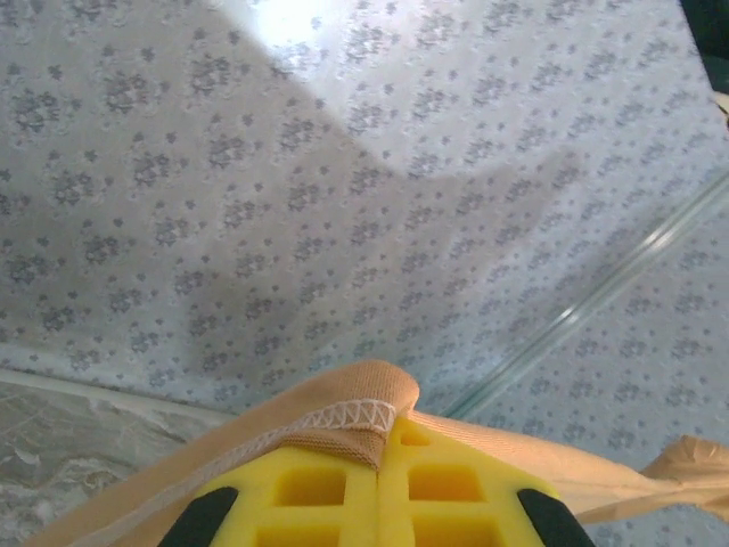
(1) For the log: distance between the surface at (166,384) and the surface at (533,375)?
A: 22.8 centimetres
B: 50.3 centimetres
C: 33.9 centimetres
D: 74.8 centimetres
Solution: D
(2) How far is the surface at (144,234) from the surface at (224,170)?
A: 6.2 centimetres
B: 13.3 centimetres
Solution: B
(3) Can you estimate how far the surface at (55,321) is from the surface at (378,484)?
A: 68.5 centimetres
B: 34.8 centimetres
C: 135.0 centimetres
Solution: A
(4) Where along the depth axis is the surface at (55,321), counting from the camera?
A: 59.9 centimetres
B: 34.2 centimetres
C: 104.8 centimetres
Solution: A
